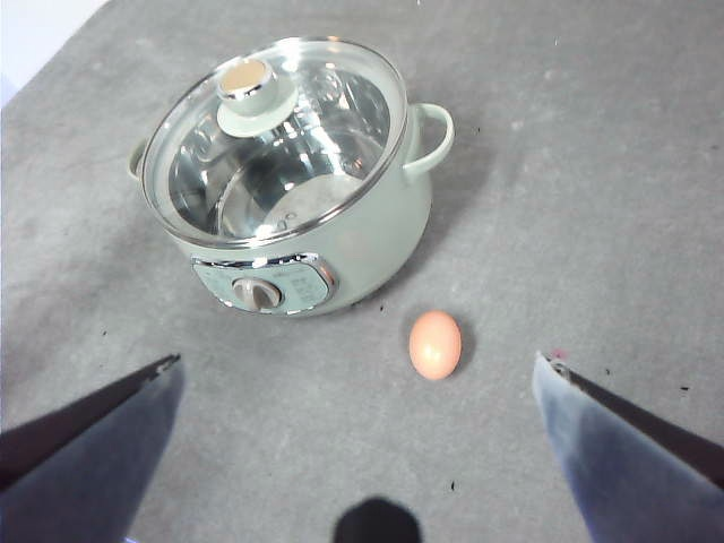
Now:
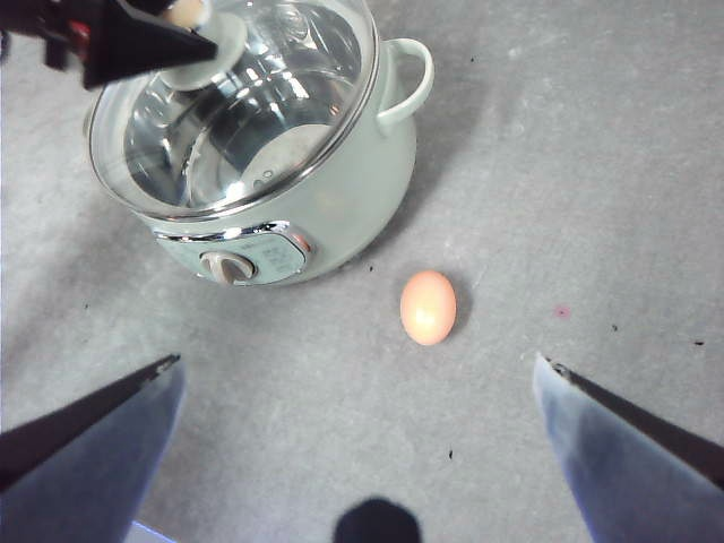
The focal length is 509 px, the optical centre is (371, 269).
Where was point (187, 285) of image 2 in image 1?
[204, 317]
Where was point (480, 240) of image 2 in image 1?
[484, 287]
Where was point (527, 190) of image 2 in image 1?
[528, 244]
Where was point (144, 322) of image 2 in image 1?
[160, 350]
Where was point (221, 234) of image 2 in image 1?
[251, 263]
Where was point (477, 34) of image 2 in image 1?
[484, 108]
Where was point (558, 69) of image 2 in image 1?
[555, 141]
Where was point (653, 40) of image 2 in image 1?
[640, 121]
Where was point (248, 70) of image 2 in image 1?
[285, 123]
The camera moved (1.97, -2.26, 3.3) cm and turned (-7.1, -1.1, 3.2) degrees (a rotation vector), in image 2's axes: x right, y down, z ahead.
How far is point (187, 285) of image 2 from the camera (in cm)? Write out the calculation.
Same point in image 1: (204, 317)
Lens distortion: small
Without the rotation = (204, 317) rotated by (7.1, 1.1, -3.2) degrees = (217, 263)
Parallax in x = 217 - 187 = 30 px
Pixels from centre = 217 - 371 = -154 px
Depth = (focal length · move right - pixels from centre · move ahead) / parallax = (509 · 1.97 - (-154) · 3.3) / 30 = (1002.73 - (-508.2)) / 30 = 1510.93 / 30 = 50.4 cm
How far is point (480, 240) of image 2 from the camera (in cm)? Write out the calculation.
Same point in image 1: (484, 287)
Lens distortion: small
Without the rotation = (484, 287) rotated by (7.1, 1.1, -3.2) degrees = (494, 217)
Parallax in y = 217 - 240 = -23 px
Pixels from centre = 217 - 269 = -52 px
Depth = (focal length · move down - pixels from centre · move ahead) / parallax = (509 · (-2.26) - (-52) · 3.3) / (-23) = (-1150.34 - (-171.6)) / (-23) = -978.74 / (-23) = 42.6 cm
